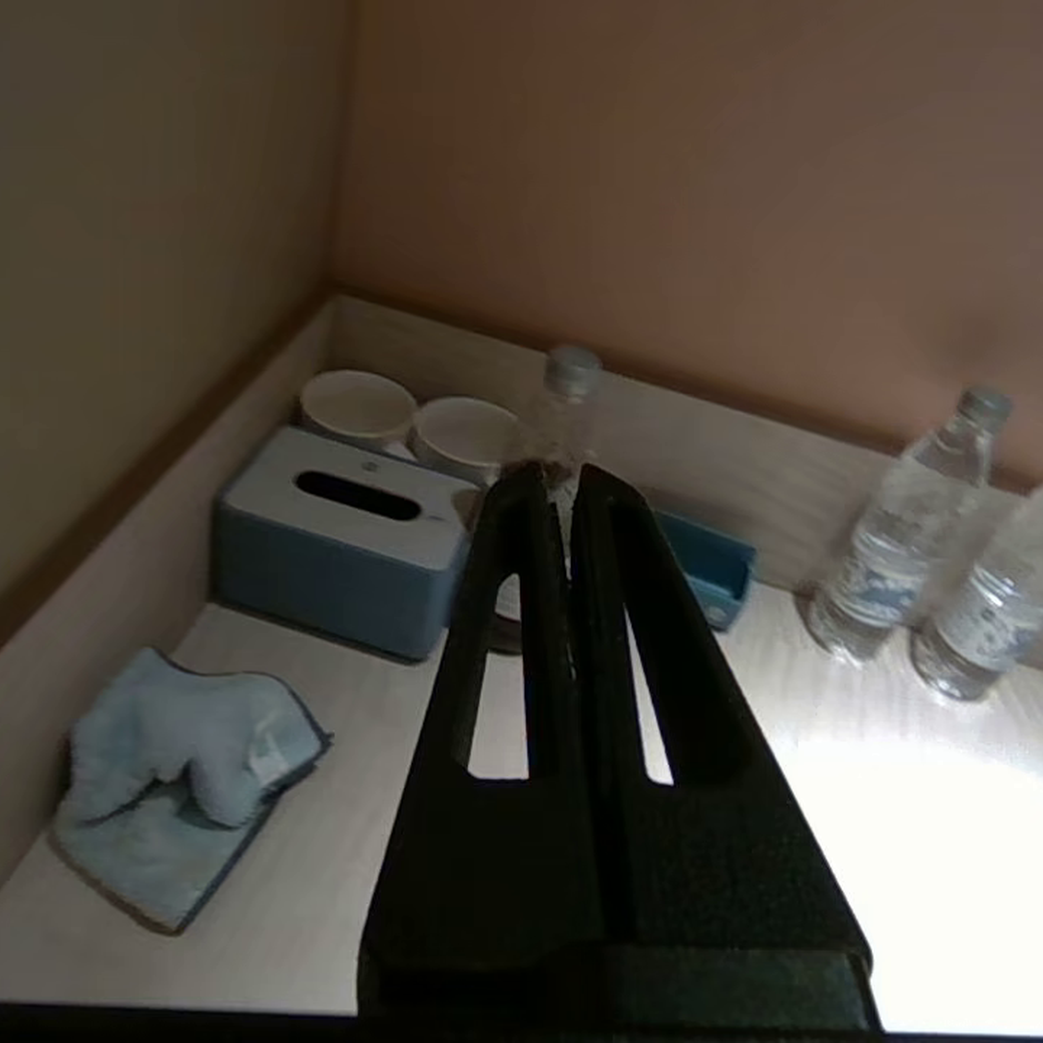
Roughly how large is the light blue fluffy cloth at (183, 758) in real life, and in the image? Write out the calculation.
Real size: about 13.5 cm
Edges: (89, 878), (251, 674)
Size in pixels = sqrt((251 - 89)^2 + (878 - 674)^2) = 260 px
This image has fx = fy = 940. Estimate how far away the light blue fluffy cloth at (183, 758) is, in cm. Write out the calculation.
Distance from the camera = focal length * real size / size in pixels = 940 * 13.5 / 260 = 48.8 cm
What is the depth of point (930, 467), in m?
0.65
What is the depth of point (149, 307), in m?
0.48
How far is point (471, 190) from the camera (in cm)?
66.8
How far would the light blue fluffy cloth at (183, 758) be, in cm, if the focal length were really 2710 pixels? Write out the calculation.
Distance from the camera = focal length * real size / size in pixels = 2710 * 13.5 / 260 = 140.7 cm
